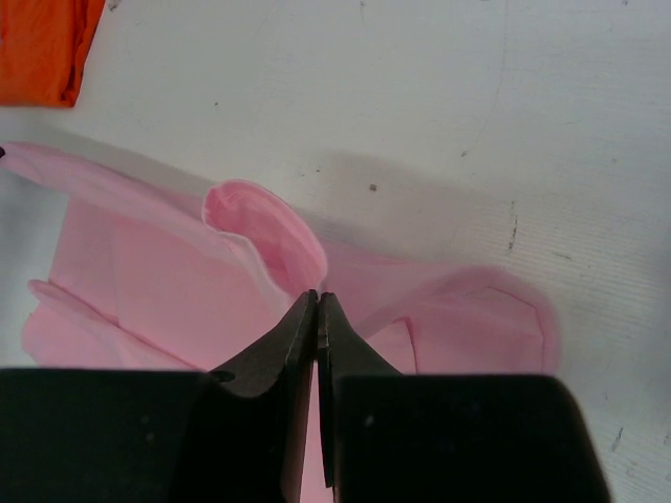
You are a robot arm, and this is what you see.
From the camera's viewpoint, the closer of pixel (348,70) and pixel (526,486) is pixel (526,486).
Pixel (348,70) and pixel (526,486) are 14 in apart.
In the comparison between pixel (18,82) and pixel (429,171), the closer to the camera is pixel (429,171).
